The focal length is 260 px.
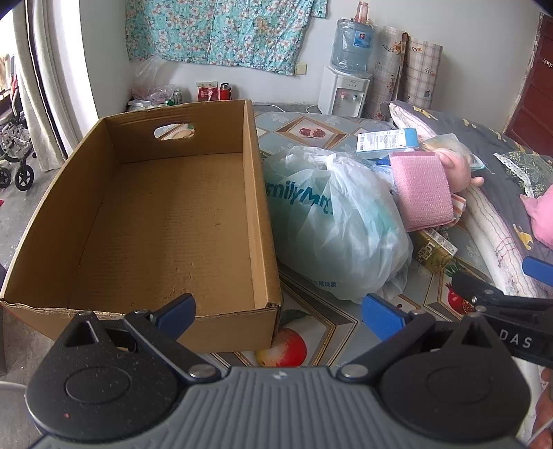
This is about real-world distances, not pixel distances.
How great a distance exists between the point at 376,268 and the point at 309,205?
10.0cm

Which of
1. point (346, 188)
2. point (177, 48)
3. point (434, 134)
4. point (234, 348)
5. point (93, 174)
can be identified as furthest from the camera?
point (177, 48)

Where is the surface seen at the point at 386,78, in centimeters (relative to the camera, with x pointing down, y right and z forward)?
(-116.7, 78.2, 151.9)

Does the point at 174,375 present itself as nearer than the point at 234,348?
Yes

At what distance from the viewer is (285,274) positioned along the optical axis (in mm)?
332

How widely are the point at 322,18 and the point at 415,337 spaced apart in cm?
198.0

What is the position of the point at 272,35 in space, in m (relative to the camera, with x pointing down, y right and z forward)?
(-1.385, -0.055, 1.369)

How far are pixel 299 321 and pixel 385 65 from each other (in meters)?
1.912

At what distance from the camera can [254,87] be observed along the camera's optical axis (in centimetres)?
170.6

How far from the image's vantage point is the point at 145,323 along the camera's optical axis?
0.084m

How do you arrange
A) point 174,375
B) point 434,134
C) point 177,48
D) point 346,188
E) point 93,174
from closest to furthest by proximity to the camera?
point 174,375 < point 346,188 < point 93,174 < point 434,134 < point 177,48

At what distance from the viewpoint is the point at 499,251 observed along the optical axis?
1.085 ft

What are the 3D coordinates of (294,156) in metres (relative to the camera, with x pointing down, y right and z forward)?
(-0.103, 0.018, 0.318)

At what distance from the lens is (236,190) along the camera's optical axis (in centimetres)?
41.5

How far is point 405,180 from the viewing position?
31.4 centimetres

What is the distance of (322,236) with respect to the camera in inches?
10.68

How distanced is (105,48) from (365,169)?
1.830 meters

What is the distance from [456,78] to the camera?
1.541 metres

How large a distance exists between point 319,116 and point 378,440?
2.378 ft

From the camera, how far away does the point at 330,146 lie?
0.552m

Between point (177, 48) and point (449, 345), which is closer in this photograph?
point (449, 345)

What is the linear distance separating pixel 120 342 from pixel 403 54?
211.0 centimetres
